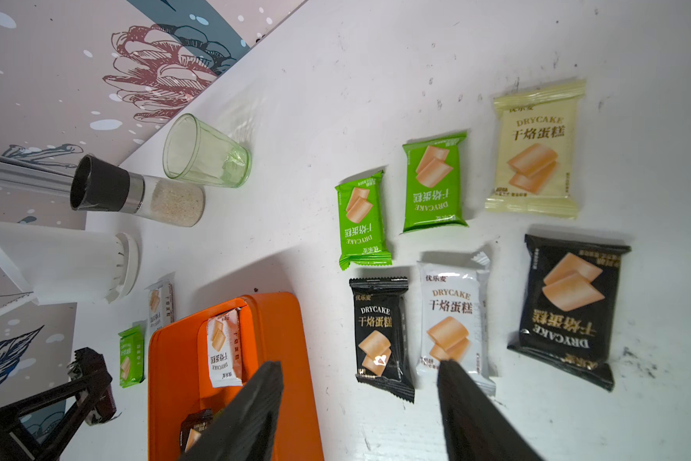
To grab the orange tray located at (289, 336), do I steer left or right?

Left

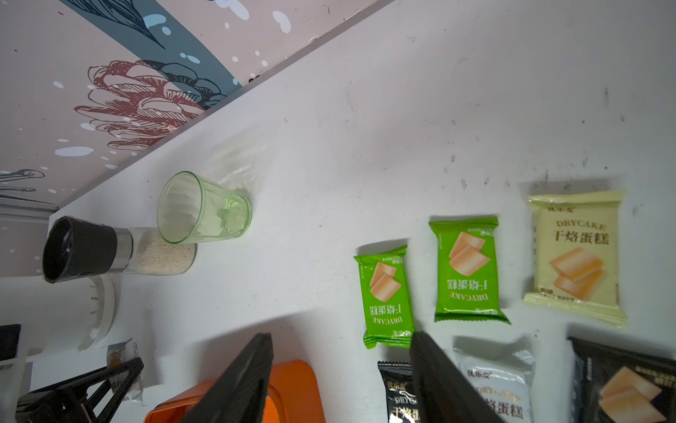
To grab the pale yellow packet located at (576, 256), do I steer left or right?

Right

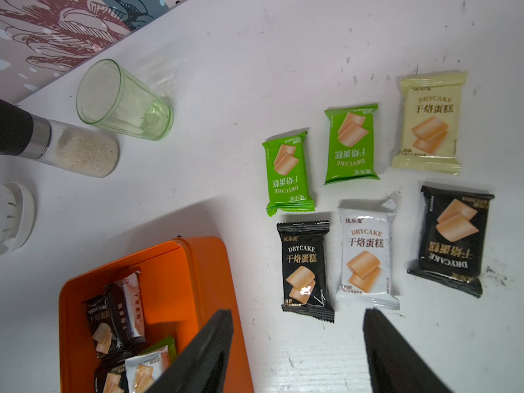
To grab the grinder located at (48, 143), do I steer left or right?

Left

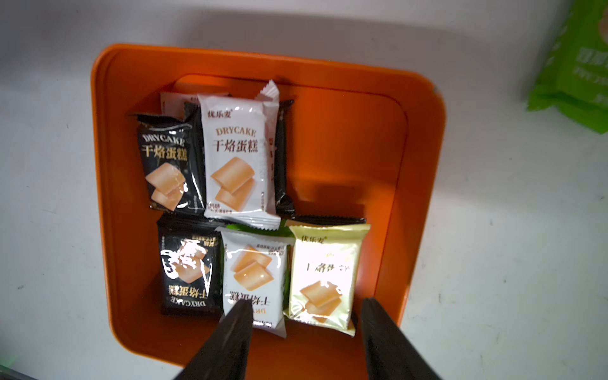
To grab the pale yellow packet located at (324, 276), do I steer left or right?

Right

